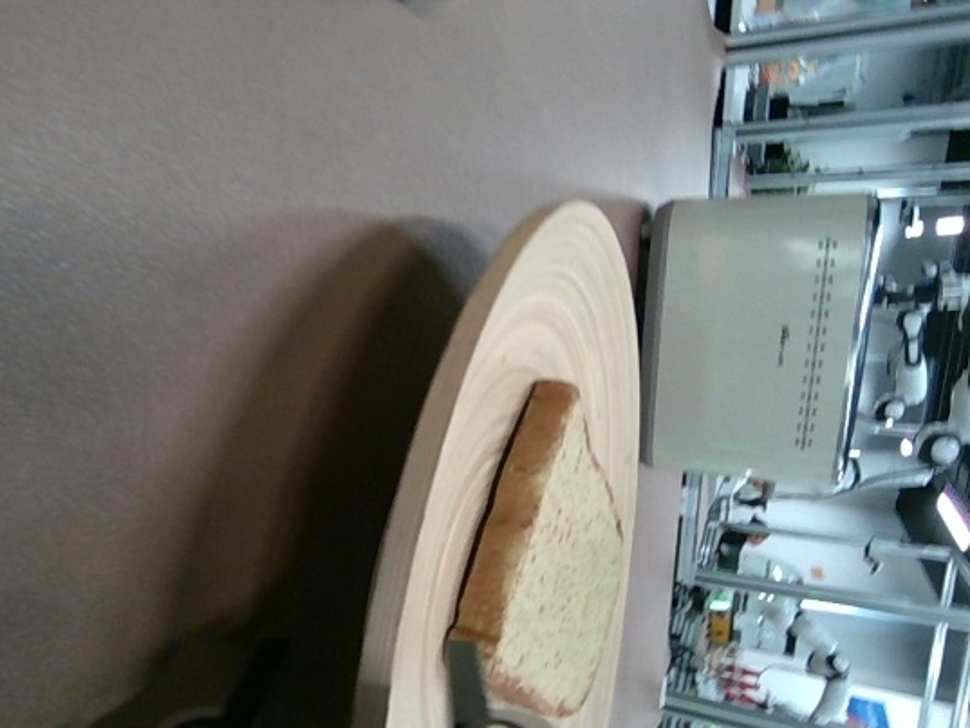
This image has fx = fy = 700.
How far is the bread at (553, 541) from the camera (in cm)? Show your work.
Actual size ≈ 11.1 cm
Endpoints: (509, 701), (585, 428)
Size in pixels = √((585 - 509)² + (701 - 428)²) = 283 px
Distance from the camera = focal length × actual size / size in pixels = 700 × 11.1 / 283 = 27.5 cm
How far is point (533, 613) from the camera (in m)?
0.253
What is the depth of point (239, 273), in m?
0.149
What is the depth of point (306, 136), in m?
0.166
